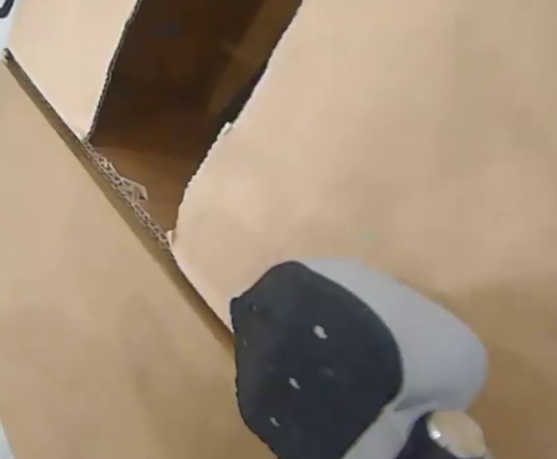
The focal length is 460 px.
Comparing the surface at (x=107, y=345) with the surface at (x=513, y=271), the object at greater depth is the surface at (x=107, y=345).
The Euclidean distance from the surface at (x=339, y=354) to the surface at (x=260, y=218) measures 52 millimetres.
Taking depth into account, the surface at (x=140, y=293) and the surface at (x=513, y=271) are 109 millimetres apart.
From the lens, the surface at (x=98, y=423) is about 158 millimetres away.
